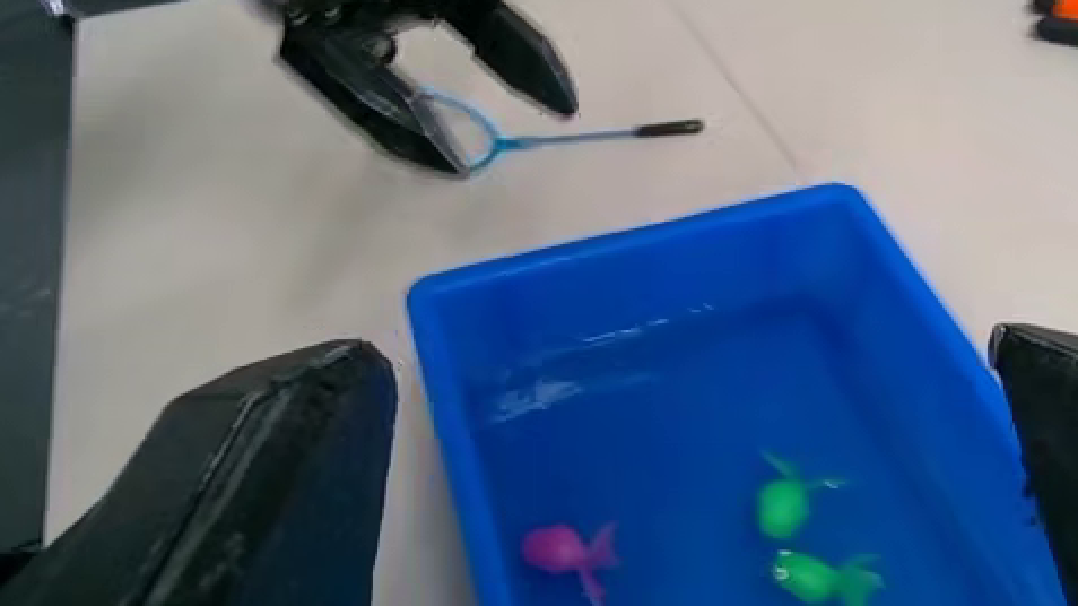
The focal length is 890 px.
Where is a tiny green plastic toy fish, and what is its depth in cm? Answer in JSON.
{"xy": [783, 505], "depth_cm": 32.6}
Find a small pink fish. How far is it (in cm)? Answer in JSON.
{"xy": [552, 550], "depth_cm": 31.3}
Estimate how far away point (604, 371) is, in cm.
37.7
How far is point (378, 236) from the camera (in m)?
0.432
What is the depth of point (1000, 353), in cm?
9.8
